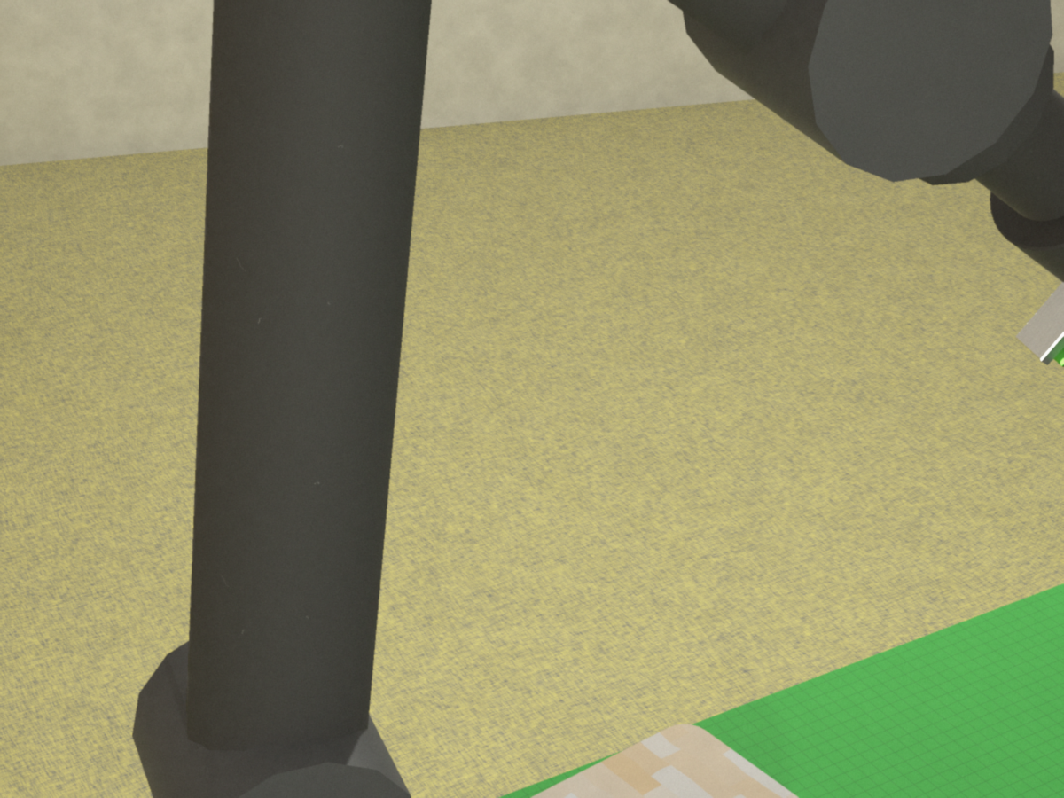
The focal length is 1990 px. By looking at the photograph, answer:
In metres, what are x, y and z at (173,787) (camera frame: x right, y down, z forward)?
(-0.135, 0.147, 0.751)

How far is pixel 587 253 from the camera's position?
348.3 cm

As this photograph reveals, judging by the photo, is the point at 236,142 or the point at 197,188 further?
the point at 197,188

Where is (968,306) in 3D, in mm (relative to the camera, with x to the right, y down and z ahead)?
(727, -154, 3315)

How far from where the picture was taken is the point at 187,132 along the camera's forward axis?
387.5 cm

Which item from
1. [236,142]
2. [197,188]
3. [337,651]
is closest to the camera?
[236,142]

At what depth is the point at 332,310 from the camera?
66.0cm

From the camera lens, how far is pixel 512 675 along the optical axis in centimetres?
239.3

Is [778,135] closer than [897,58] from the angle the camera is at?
No

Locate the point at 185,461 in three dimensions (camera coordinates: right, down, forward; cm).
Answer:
(-49.2, 8.9, 282.8)

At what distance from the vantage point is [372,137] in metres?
0.637

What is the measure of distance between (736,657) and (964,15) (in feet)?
6.037

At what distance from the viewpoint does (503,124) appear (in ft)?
13.240

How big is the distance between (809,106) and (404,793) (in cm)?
29.7

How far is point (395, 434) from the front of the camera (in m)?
2.905

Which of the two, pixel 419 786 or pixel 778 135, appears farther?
pixel 778 135

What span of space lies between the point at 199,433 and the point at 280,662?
0.291ft

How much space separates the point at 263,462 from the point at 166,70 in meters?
3.247

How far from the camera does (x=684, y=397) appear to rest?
118.83 inches

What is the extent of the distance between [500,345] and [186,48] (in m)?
1.054

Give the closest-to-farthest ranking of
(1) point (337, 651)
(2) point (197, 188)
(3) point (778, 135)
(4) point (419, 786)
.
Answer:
(1) point (337, 651)
(4) point (419, 786)
(2) point (197, 188)
(3) point (778, 135)

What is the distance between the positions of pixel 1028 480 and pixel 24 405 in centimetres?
146.9

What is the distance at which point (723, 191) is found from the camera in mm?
3742
